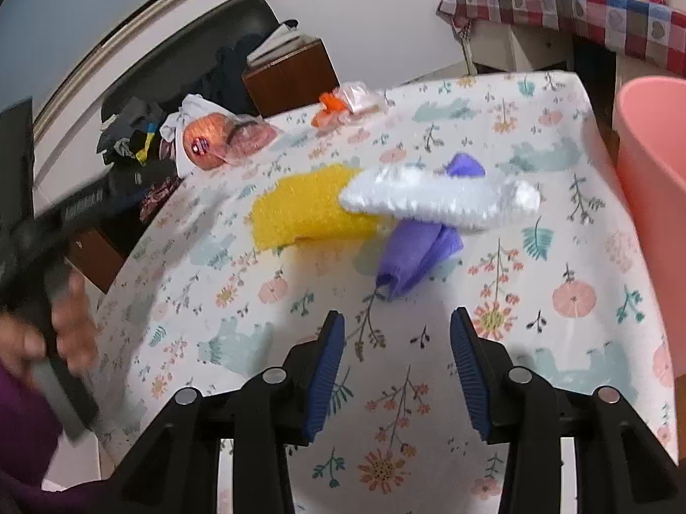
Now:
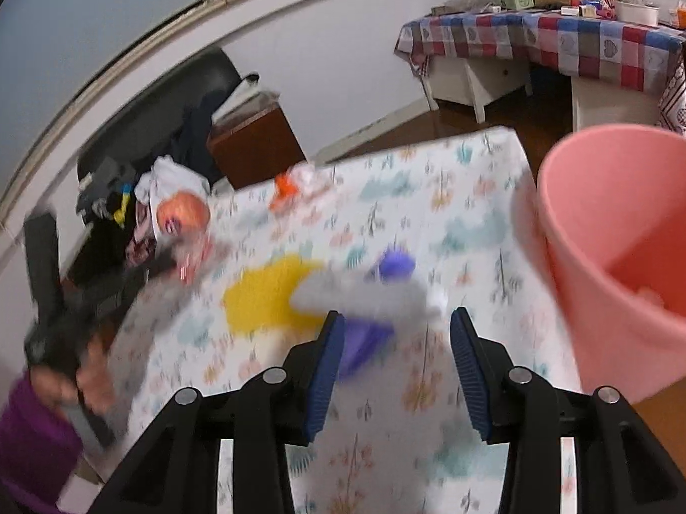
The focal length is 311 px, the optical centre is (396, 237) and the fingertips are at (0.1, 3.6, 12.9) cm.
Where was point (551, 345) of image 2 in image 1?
[639, 273]
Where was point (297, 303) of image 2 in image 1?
[348, 201]
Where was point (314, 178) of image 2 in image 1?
[366, 95]
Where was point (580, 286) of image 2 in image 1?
[665, 215]
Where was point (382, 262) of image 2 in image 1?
[450, 166]
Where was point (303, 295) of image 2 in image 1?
[357, 189]
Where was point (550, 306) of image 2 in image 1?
[633, 234]
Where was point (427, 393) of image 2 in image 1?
[501, 317]
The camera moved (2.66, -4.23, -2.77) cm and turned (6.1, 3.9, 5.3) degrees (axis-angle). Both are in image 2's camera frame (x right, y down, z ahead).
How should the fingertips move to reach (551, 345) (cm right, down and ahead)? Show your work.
Same point in image 1: (639, 273)
Lens distortion: too large to triangulate
Estimated depth ≈ 15.2 cm
Right of the camera ≈ 8.7 cm
Down from the camera ≈ 6.1 cm
From the fingertips = (right, down, depth) − fingertips = (8.7, 6.1, 15.2) − (0.1, 3.6, 12.9) = (8.6, 2.5, 2.3) cm
Between the fingers? no
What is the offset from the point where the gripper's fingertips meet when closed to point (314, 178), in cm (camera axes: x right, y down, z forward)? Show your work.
Same point in image 1: (366, 95)
Lens distortion: too large to triangulate
Estimated depth ≈ 31.8 cm
Right of the camera ≈ -8.7 cm
Down from the camera ≈ -6.3 cm
From the fingertips = (right, down, depth) − fingertips = (-8.7, -6.3, 31.8) − (0.1, 3.6, 12.9) = (-8.8, -9.9, 18.9) cm
Between the fingers? no
